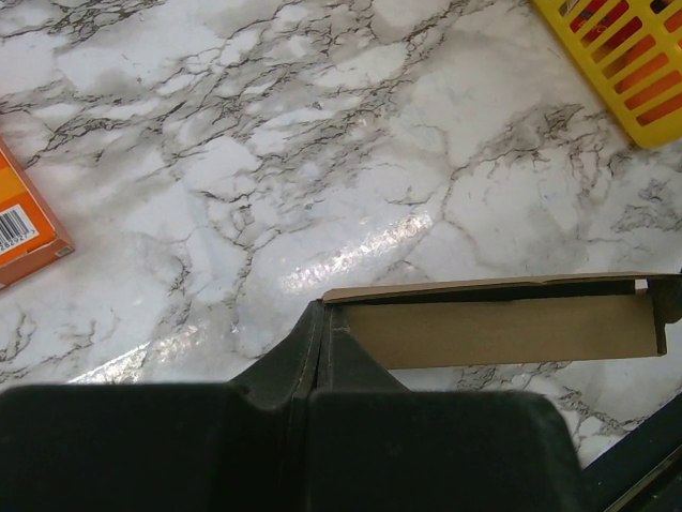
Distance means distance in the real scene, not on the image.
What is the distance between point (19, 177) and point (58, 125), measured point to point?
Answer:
Approx. 0.048 meters
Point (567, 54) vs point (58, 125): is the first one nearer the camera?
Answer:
No
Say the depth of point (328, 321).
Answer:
Approx. 0.123 meters
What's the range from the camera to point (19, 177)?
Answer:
Approx. 0.201 meters
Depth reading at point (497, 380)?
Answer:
Approx. 0.249 meters
